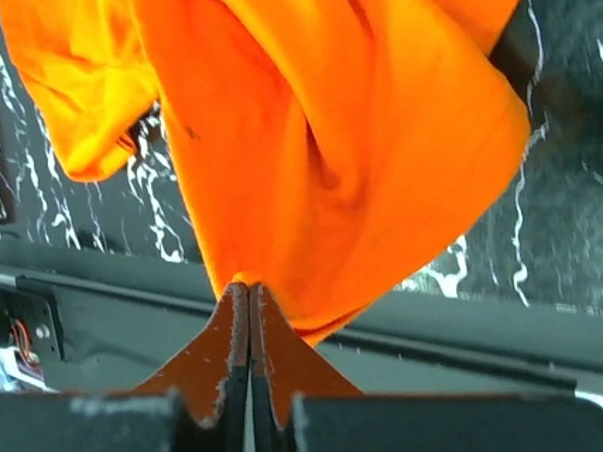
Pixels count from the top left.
(1) How far is the surface at x=225, y=58 from me, looking through this camera? (Unit: cm) Number only.
Solution: 27.9
(2) Which one is less deep in the scene, the surface at x=141, y=127 or the surface at x=551, y=370?
Solution: surface at x=551, y=370
(3) Compare the depth of the surface at x=533, y=326 and the surface at x=45, y=353. Which is farther?
Solution: surface at x=45, y=353
(4) How far does the surface at x=281, y=336 lie from the point of view of this shot? (Unit: cm) Number only.
Solution: 10.2
(5) So how far is the surface at x=551, y=370 from the surface at x=281, y=336? (Unit: cm) Number only.
Solution: 23.6
(6) Estimate how far from the lens the surface at x=198, y=370 is. (Unit: cm) Number only.
Solution: 8.6
